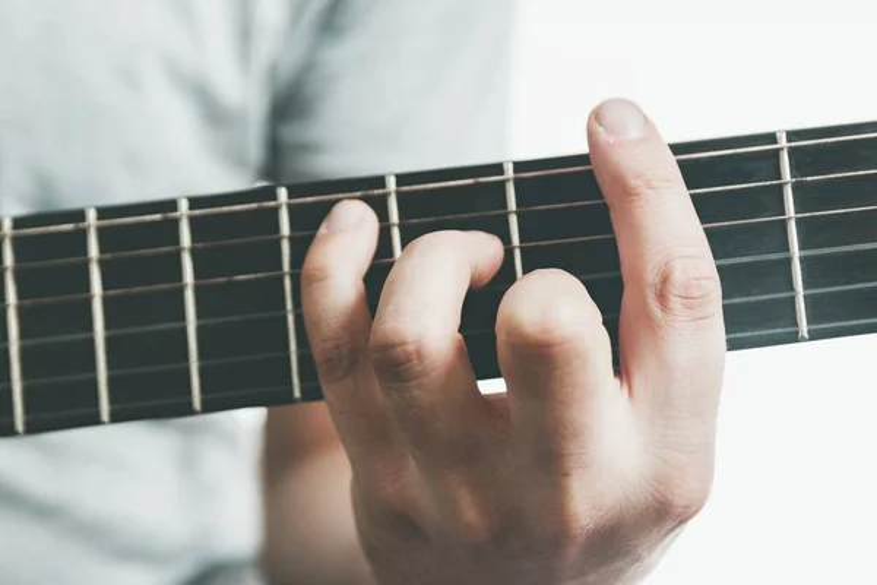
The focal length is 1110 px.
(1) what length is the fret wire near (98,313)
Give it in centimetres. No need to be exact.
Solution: 5 cm.
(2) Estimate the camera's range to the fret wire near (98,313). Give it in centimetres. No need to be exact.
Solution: 27 cm.
